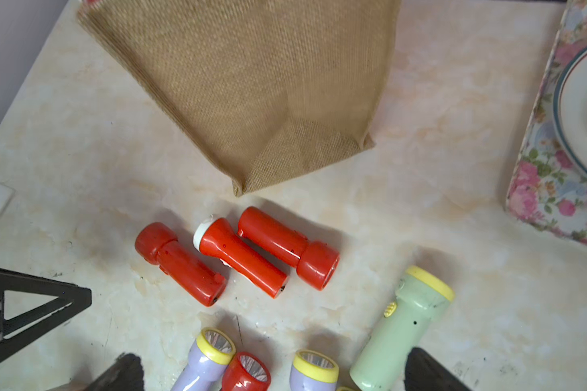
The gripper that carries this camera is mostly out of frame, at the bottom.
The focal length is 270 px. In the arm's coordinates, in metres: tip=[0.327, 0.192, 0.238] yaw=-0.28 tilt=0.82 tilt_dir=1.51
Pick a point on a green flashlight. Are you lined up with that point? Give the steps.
Green flashlight: pixel (398, 333)
Spot straight below the gripper: (320, 331)
Error right in the image ≈ 0.077 m
Error up in the image ≈ 0.001 m
Image right, in the arm's axes = (cos(yaw), sin(yaw)) = (cos(-0.28), sin(-0.28)) = (0.961, -0.276)
Image up, in the arm's axes = (-sin(yaw), cos(yaw)) = (0.276, 0.961)
Move = error right × image right + error up × image up = 0.077 × (0.961, -0.276) + 0.001 × (0.276, 0.961) = (0.074, -0.020) m
New position = tip + move = (0.327, 0.192) + (0.074, -0.020) = (0.401, 0.172) m
Distance to move = √(0.074² + (-0.020)²) = 0.077 m
Lined up (within 0.02 m)? 0.077 ≥ 0.02, so no
